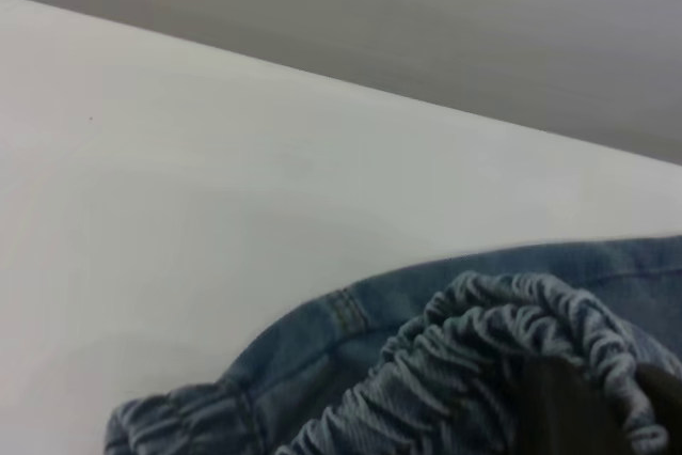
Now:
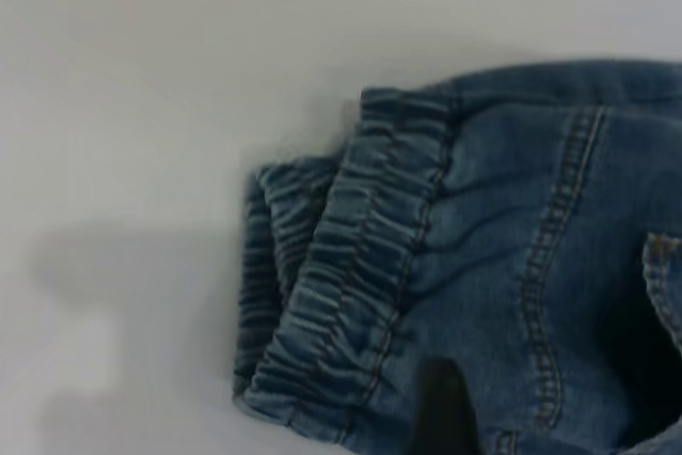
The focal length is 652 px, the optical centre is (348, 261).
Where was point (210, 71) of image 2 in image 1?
[67, 237]
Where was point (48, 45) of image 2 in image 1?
out of view
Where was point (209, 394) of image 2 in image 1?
out of view
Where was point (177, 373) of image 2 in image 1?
out of view
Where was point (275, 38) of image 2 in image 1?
[146, 204]
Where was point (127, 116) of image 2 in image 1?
out of view
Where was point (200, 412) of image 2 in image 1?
out of view
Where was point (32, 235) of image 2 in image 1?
out of view
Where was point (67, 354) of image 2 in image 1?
out of view
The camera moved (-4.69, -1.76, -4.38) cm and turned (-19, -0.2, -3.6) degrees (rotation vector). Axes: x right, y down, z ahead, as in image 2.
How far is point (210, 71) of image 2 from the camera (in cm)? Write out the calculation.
Match in image 1: (67, 237)
Lens distortion: small
Without the rotation = (67, 237) rotated by (19, 0.2, 3.6) degrees = (58, -10)
Disparity in x = 58 − 210 = -152 px
Pixels from centre = 58 − 348 = -290 px
Depth = (focal length × move right − pixels from centre × move ahead) / disparity = (652 × (-4.69) − (-290) × (-4.38)) / (-152) = (-3057.88 − 1270.2) / (-152) = -4328.08 / (-152) = 28.5 cm
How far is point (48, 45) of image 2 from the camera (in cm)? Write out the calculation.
Match in image 1: out of view, so can't triangulate
Depth ≈ 26.9 cm
